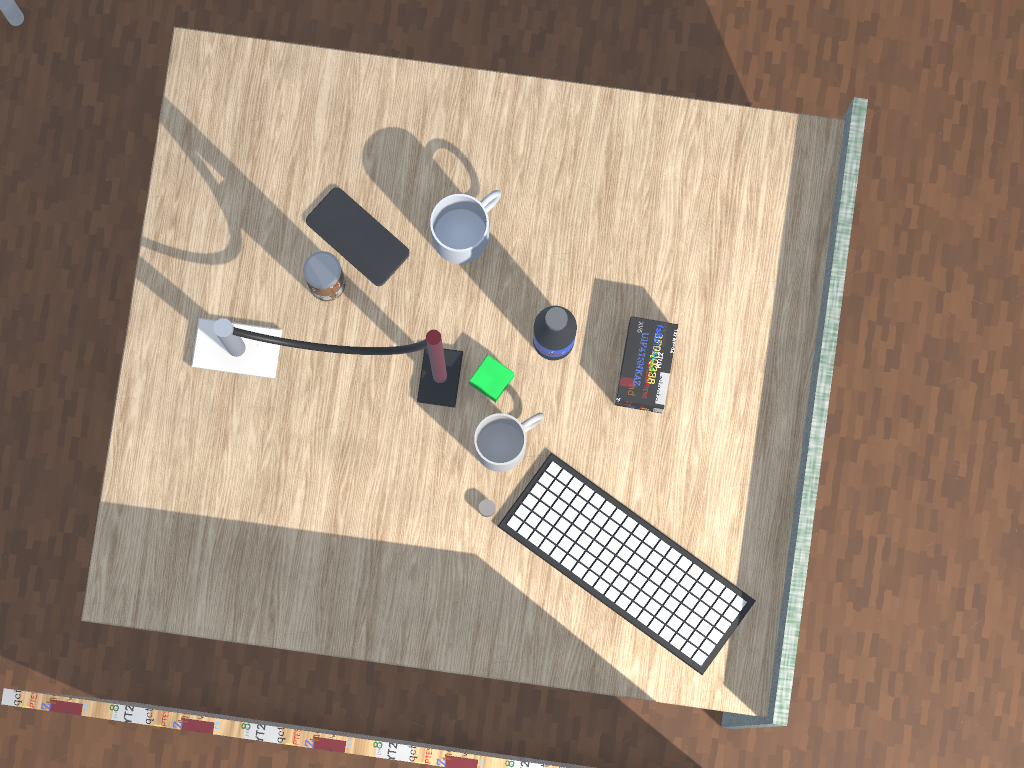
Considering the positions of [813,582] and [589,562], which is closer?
[589,562]

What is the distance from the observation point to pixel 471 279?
176.67 inches

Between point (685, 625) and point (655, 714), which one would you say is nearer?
point (685, 625)

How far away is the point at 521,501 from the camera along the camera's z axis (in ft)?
14.56

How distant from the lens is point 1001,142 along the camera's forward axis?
5.43m

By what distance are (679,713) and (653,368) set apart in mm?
1090

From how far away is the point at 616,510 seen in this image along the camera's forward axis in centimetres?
443.3

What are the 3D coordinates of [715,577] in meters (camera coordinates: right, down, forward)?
(0.288, 0.274, 4.426)

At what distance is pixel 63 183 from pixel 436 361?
1427mm

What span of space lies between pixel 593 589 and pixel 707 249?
20.32 inches

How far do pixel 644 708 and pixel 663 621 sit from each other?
3.047ft

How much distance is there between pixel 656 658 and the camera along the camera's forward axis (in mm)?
4427

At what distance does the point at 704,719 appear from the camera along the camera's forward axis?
17.445ft

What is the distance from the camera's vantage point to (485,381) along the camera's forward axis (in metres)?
4.42

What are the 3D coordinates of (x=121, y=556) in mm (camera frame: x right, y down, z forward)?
(-554, 245, 4440)

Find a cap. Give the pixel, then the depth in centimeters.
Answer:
(486, 508), 442.4 centimeters

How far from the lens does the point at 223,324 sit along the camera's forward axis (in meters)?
4.25

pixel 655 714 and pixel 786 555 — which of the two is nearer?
pixel 786 555

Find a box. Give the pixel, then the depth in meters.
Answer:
[646,364], 4.401 meters
